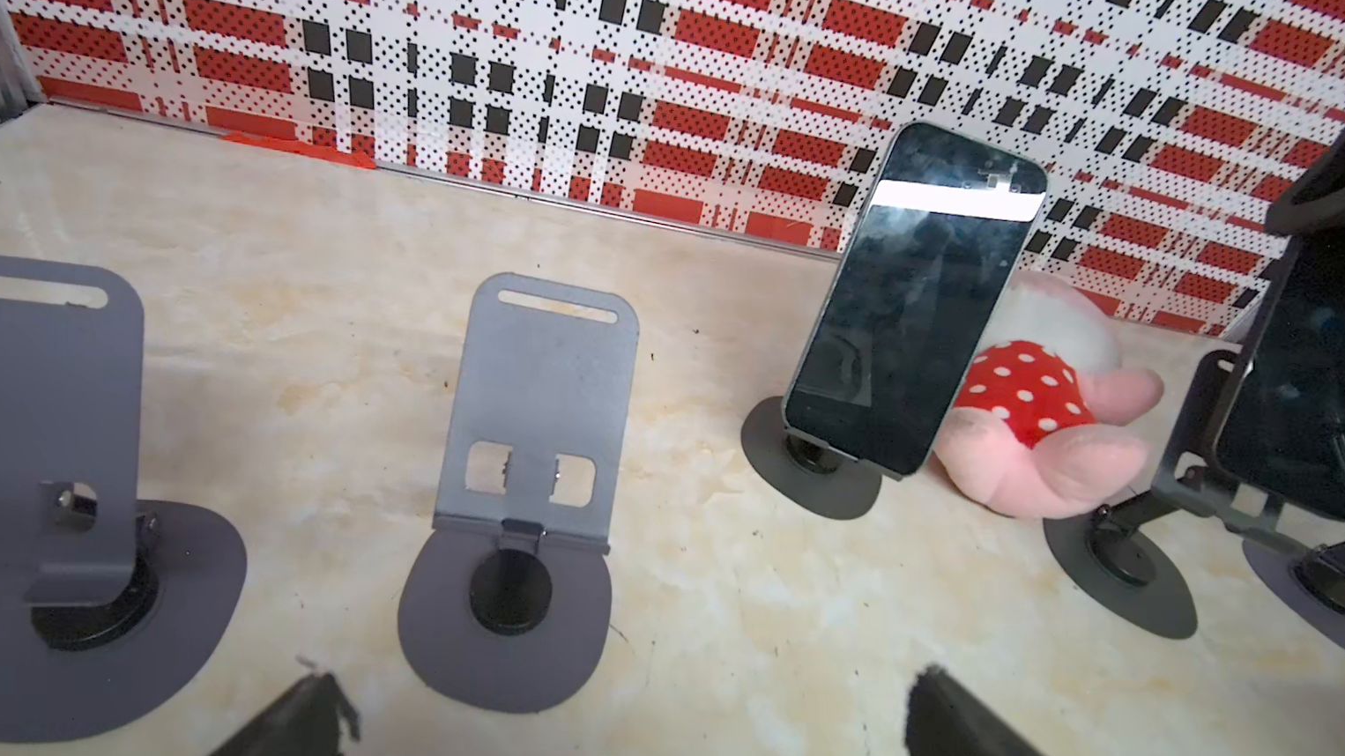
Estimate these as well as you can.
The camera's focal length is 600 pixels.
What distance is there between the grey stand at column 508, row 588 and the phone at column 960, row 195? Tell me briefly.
Best guess: 10.1 in.
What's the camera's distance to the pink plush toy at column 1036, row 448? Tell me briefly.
It's roughly 12.4 in from the lens.
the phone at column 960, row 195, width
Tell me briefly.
roughly 2.8 in
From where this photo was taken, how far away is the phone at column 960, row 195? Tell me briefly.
Somewhere near 10.7 in.
